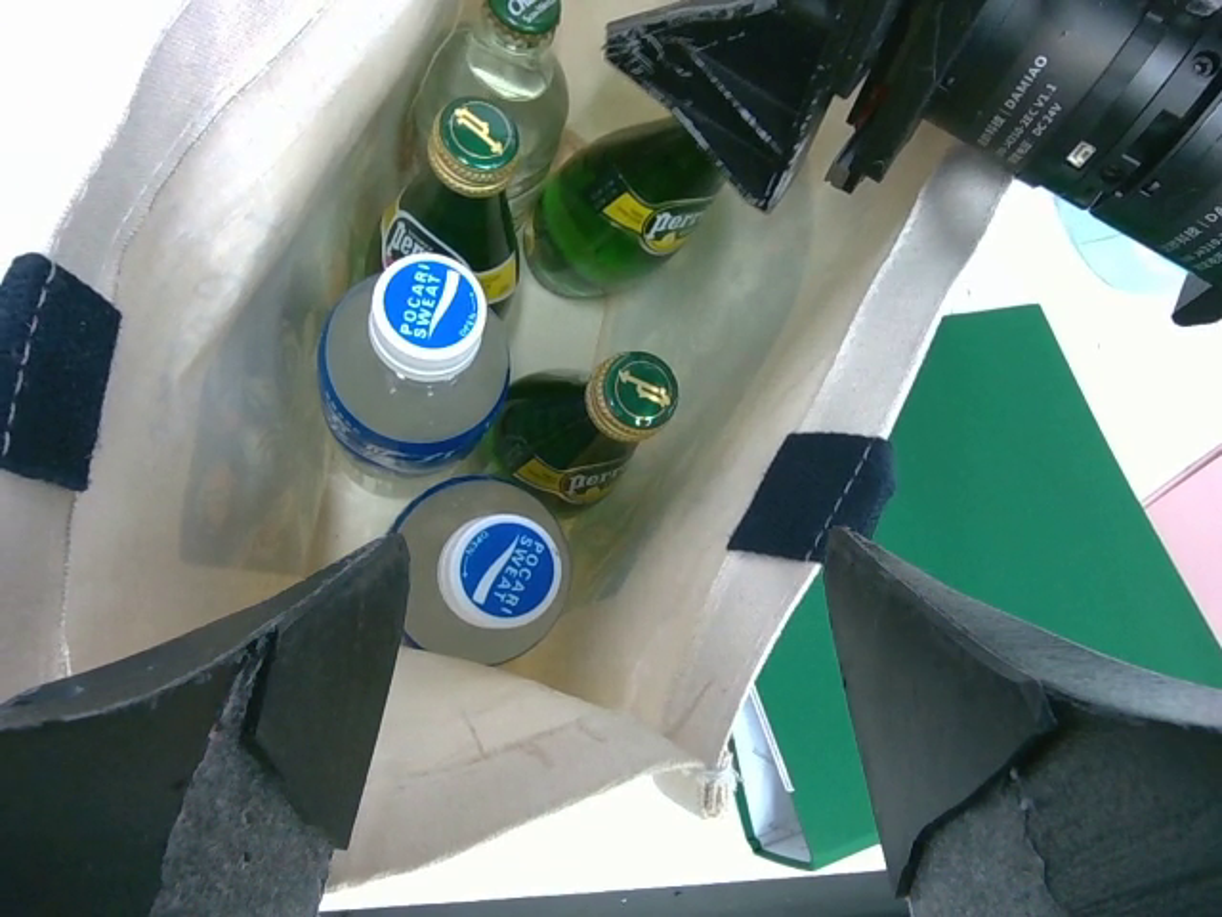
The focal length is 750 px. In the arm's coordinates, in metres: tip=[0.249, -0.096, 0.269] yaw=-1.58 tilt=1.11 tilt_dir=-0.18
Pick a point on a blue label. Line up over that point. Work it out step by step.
Blue label: pixel (430, 304)
Going straight down, the gripper lands at: (550, 568)
Offset right in the image ~ -0.035 m
Offset up in the image ~ 0.068 m
Image right, in the arm's axes = (cos(yaw), sin(yaw)) = (cos(-1.58), sin(-1.58)) = (-0.009, -1.000)
Image up, in the arm's axes = (-sin(yaw), cos(yaw)) = (1.000, -0.009)
Move = offset right * image right + offset up * image up = -0.035 * (-0.009, -1.000) + 0.068 * (1.000, -0.009) = (0.068, 0.034) m
New position = tip + move = (0.249, -0.096) + (0.068, 0.034) = (0.317, -0.062) m
Length of the move = sqrt(0.068**2 + 0.034**2) = 0.076 m
Lined up before the move (within 0.02 m)? 0.076 >= 0.02, so no
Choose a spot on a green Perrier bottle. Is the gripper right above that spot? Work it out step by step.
Green Perrier bottle: pixel (625, 201)
Going straight down, the gripper lands at: (550, 568)
Offset right in the image ~ 0.053 m
Offset up in the image ~ 0.167 m
Image right, in the arm's axes = (cos(yaw), sin(yaw)) = (cos(-1.58), sin(-1.58)) = (-0.009, -1.000)
Image up, in the arm's axes = (-sin(yaw), cos(yaw)) = (1.000, -0.009)
Move = offset right * image right + offset up * image up = 0.053 * (-0.009, -1.000) + 0.167 * (1.000, -0.009) = (0.167, -0.055) m
New position = tip + move = (0.249, -0.096) + (0.167, -0.055) = (0.416, -0.151) m
Length of the move = sqrt(0.167**2 + (-0.055)**2) = 0.176 m
Lined up (within 0.02 m)? 0.176 >= 0.02, so no
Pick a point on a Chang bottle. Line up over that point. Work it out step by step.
Chang bottle: pixel (451, 211)
Going straight down, the gripper lands at: (550, 568)
Offset right in the image ~ -0.026 m
Offset up in the image ~ 0.124 m
Image right, in the arm's axes = (cos(yaw), sin(yaw)) = (cos(-1.58), sin(-1.58)) = (-0.009, -1.000)
Image up, in the arm's axes = (-sin(yaw), cos(yaw)) = (1.000, -0.009)
Move = offset right * image right + offset up * image up = -0.026 * (-0.009, -1.000) + 0.124 * (1.000, -0.009) = (0.124, 0.025) m
New position = tip + move = (0.249, -0.096) + (0.124, 0.025) = (0.373, -0.071) m
Length of the move = sqrt(0.124**2 + 0.025**2) = 0.126 m
Lined up before the move (within 0.02 m)? 0.126 >= 0.02, so no
